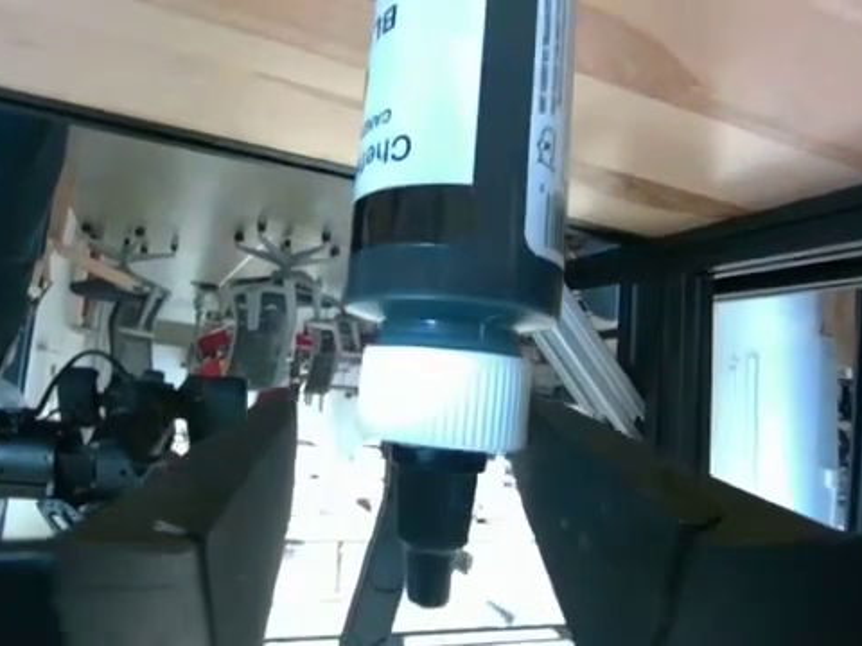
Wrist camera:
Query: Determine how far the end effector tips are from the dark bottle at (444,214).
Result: 2 in.
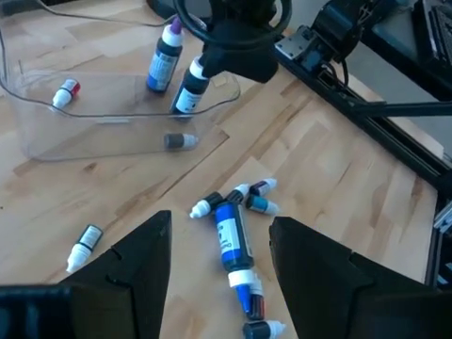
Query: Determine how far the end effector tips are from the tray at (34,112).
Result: 14 in.
